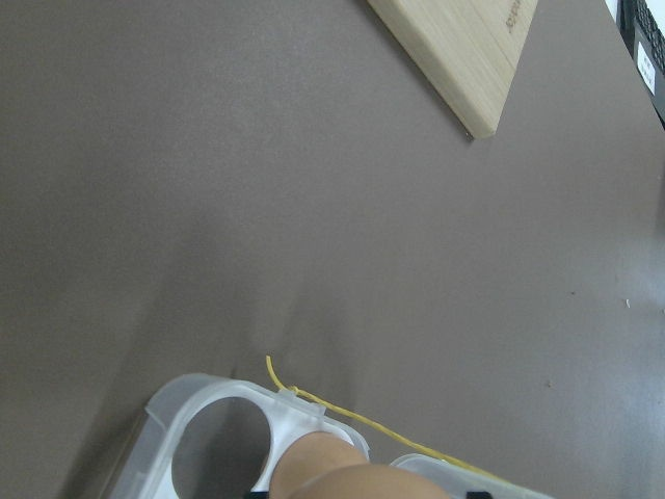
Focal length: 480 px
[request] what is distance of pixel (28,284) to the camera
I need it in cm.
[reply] 17.0 cm.
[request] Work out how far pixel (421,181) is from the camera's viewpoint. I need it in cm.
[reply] 31.7 cm.
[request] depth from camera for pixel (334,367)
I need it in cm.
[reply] 26.1 cm.
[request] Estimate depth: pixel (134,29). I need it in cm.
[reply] 19.9 cm.
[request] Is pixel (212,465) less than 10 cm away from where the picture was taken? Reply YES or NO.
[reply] NO.
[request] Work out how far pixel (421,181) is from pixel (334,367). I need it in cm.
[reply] 13.5 cm.
